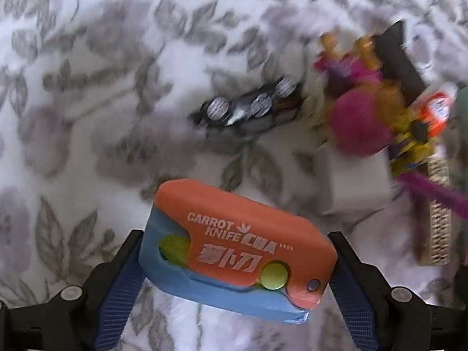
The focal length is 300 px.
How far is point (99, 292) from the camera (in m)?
0.074
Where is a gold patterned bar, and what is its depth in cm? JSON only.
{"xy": [439, 230], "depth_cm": 16.8}
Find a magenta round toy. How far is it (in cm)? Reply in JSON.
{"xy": [357, 124], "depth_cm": 14.2}
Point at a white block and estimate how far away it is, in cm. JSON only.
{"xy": [357, 187], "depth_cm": 16.3}
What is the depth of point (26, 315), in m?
0.063
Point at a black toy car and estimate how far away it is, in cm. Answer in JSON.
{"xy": [252, 110], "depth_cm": 17.2}
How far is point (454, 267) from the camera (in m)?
0.173
